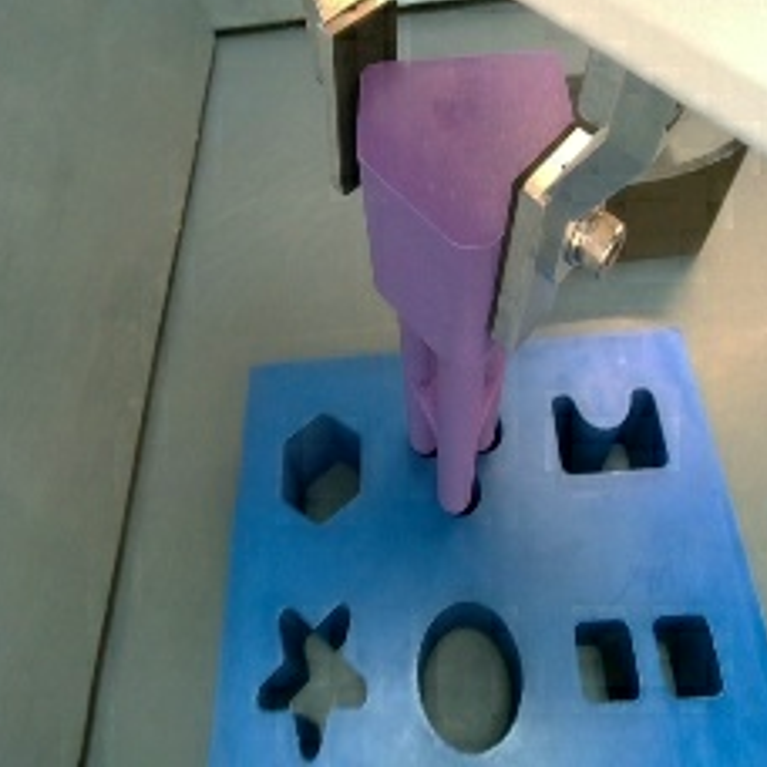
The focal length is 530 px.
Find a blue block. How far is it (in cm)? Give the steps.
Pixel: (560, 553)
Edge pixels: (233, 548), (741, 548)
Size in the image = 741 − 233 = 508 px
Real size ≈ 22.4 cm
Depth = focal length × real size / size in the image = 530 × 22.4 / 508 = 23.4 cm
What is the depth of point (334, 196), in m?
0.40
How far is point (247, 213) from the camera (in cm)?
39.6
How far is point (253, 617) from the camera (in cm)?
22.9
